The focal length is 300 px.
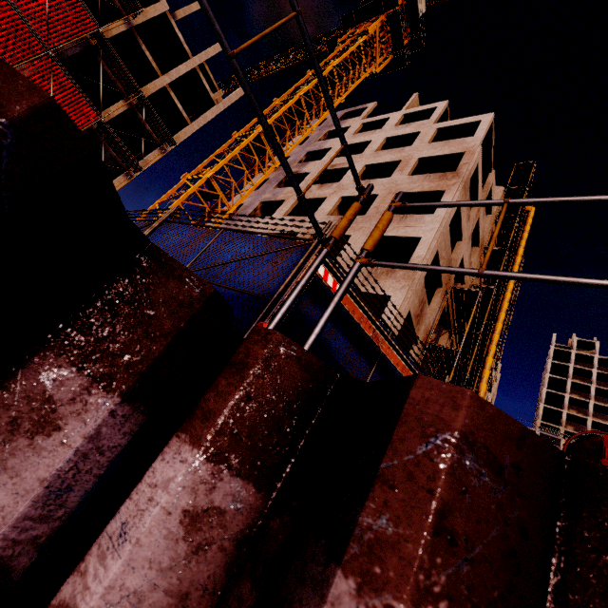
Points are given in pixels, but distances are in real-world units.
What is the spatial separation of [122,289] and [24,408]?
32 cm

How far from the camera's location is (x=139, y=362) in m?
0.75

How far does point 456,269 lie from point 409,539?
1.15m

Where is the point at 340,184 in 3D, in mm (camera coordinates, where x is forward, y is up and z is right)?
(22203, 8708, 2671)

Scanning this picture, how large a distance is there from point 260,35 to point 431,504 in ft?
5.47

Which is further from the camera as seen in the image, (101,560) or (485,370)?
(485,370)

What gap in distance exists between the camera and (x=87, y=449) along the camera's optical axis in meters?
0.68

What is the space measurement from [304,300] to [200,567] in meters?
3.51

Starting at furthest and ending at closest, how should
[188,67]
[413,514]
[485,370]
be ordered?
[188,67], [485,370], [413,514]

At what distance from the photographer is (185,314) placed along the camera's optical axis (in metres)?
0.82

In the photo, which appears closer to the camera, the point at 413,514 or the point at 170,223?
the point at 413,514

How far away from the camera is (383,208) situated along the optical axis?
18.0 metres

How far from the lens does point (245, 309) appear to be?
3.94 metres

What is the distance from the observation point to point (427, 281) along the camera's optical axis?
59.2 feet

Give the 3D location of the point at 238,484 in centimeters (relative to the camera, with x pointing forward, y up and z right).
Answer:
(72, -43, -15)

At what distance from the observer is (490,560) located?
469 mm

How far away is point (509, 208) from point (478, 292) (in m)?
17.1

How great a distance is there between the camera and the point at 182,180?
59.7 ft

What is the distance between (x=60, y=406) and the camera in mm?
675

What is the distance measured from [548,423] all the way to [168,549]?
88.1 metres

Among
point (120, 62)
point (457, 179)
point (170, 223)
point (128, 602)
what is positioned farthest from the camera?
point (120, 62)

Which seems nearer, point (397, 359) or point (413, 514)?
point (413, 514)

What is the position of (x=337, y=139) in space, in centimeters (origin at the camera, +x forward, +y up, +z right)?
(2847, 1544, 316)
